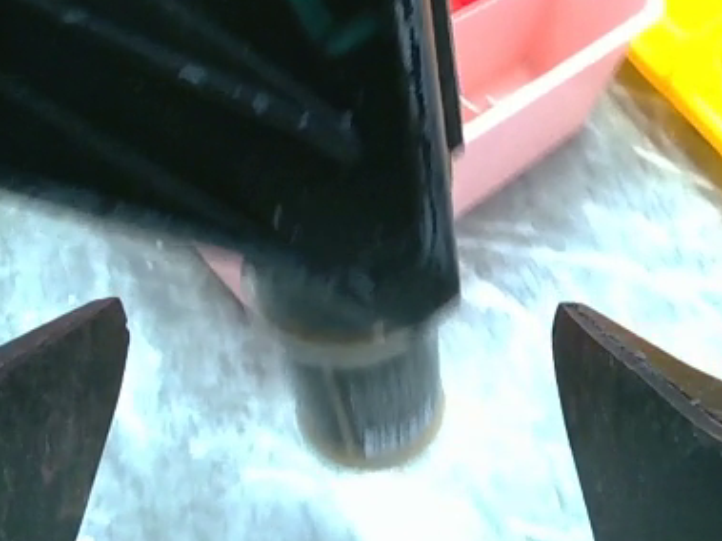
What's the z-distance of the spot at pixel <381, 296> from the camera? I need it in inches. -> It's 4.3 inches away.
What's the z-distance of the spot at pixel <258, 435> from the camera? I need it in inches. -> It's 11.7 inches away.
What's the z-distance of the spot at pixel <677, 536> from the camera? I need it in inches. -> It's 3.6 inches away.
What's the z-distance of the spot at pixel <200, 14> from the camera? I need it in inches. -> It's 3.1 inches away.
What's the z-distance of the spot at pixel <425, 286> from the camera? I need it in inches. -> It's 4.3 inches away.
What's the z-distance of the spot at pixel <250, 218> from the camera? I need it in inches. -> It's 3.9 inches away.
